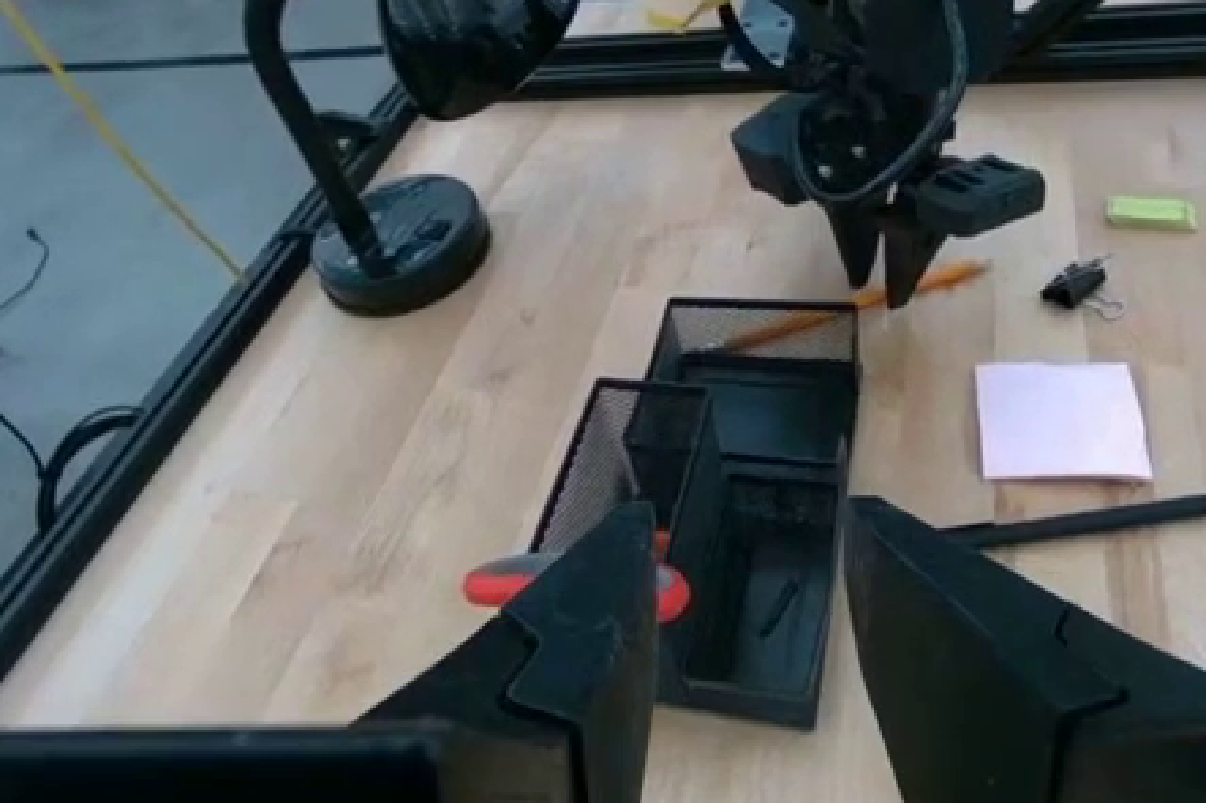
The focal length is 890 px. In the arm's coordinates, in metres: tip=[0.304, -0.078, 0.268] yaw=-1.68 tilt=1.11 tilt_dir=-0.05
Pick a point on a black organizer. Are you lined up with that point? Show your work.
Black organizer: pixel (692, 461)
Spot straight below the gripper: below the picture
Gap right in the picture ≈ -0.023 m
Gap up in the picture ≈ 0.164 m
Picture right, in the arm's axes = (cos(yaw), sin(yaw)) = (cos(-1.68), sin(-1.68)) = (-0.109, -0.994)
Picture up, in the arm's axes = (-sin(yaw), cos(yaw)) = (0.994, -0.109)
Move = gap right × picture right + gap up × picture up = -0.023 × (-0.109, -0.994) + 0.164 × (0.994, -0.109) = (0.166, 0.005) m
New position = tip + move = (0.304, -0.078) + (0.166, 0.005) = (0.470, -0.073) m
Length of the move = √(0.166² + 0.005²) = 0.166 m
Lined up (within 0.02 m)? 0.166 ≥ 0.02, so no
